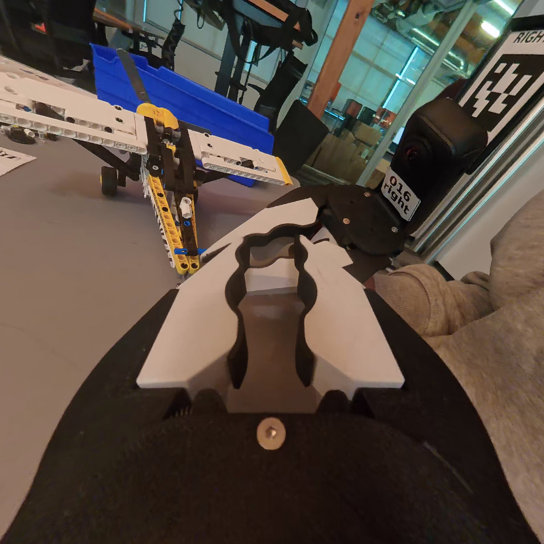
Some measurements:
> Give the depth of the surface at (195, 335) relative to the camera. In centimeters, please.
7.7 cm.
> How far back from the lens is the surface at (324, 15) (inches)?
173.8 in.
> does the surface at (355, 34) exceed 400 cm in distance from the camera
No.
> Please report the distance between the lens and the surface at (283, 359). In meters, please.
0.208 m.
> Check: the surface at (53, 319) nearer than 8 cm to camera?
No.
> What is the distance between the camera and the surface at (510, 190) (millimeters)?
2161 mm.
